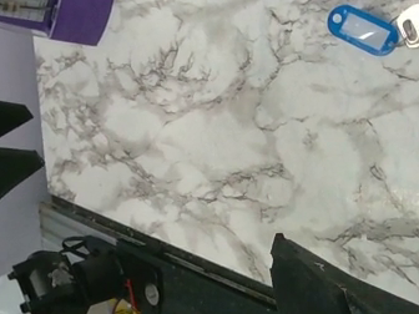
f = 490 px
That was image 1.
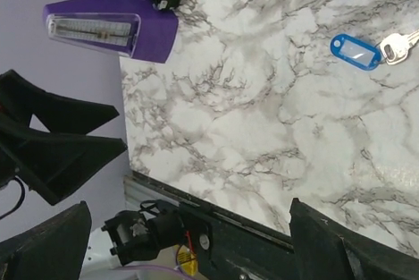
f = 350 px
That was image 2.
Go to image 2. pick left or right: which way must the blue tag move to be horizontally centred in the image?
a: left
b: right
a
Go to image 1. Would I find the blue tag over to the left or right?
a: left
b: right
b
